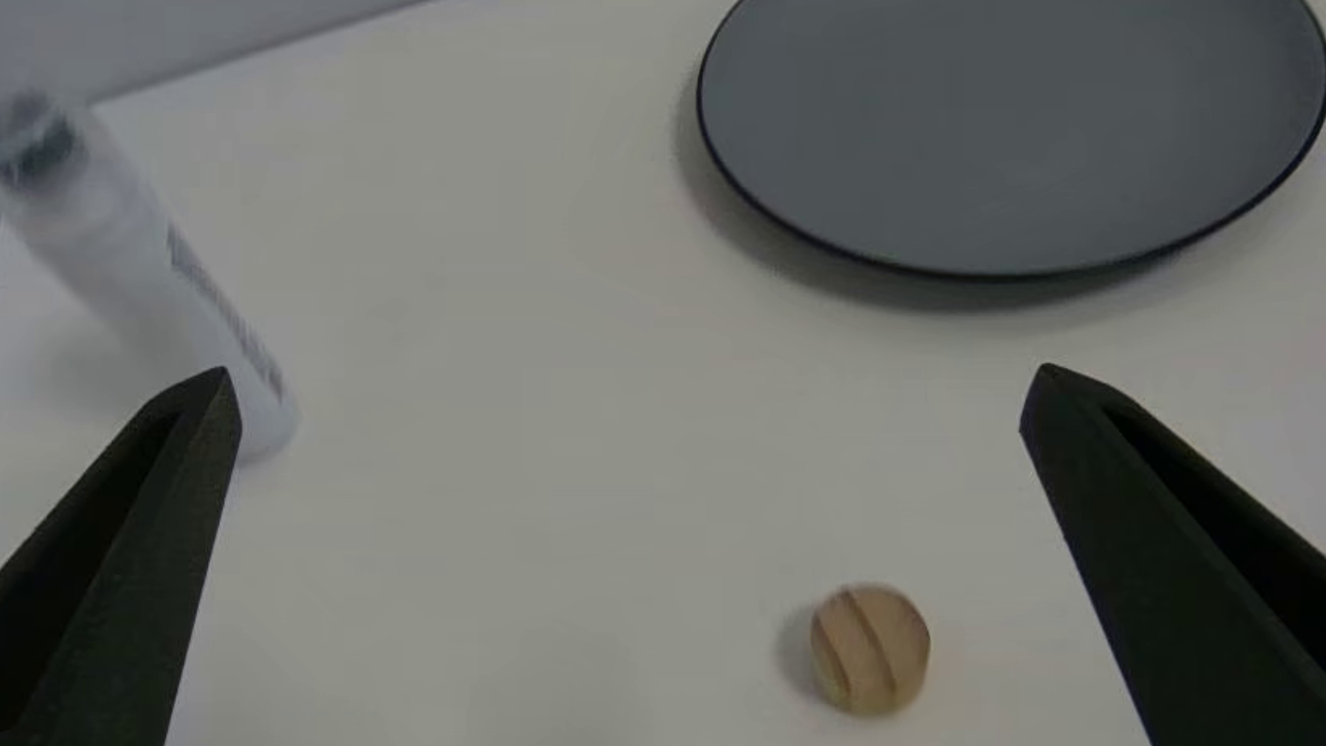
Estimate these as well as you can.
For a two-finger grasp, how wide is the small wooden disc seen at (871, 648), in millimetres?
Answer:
33 mm
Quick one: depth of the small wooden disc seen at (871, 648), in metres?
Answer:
0.282 m
